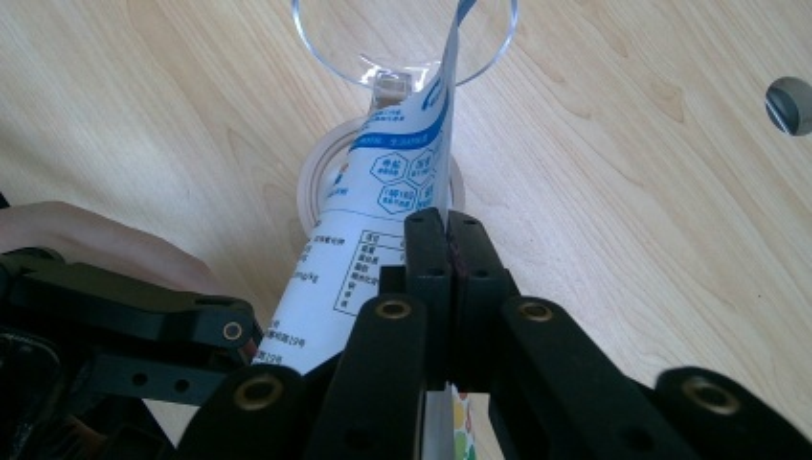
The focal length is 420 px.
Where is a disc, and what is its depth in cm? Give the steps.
Pixel: (789, 106)
Opposite edges: (788, 77), (788, 133)
Apparent size = 133 - 77 = 56 px
Real size ≈ 4.6 cm
Distance from the camera = focal length * real size / apparent size = 420 * 4.6 / 56 = 34.5 cm
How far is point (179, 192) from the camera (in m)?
0.274
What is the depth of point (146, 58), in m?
0.283
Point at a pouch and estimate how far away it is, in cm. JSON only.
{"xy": [383, 192], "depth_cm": 14.5}
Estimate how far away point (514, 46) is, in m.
0.312
